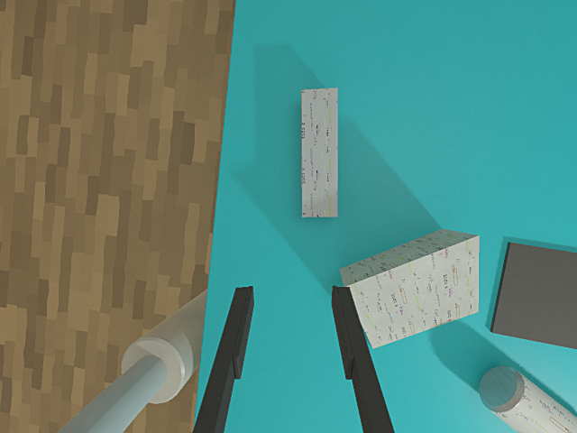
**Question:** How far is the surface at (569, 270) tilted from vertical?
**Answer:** 90 degrees

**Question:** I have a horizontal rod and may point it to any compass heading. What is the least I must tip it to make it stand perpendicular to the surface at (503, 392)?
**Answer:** 0 degrees

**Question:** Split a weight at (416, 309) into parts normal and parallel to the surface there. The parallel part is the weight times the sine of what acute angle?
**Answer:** 36 degrees

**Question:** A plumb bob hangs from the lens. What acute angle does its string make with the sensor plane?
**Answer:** 83 degrees

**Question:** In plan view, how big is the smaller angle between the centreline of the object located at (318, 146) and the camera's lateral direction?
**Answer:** 90 degrees

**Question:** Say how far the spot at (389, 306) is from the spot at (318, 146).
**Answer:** 7.6 inches

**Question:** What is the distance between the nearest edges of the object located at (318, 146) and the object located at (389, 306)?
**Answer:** 2.5 inches

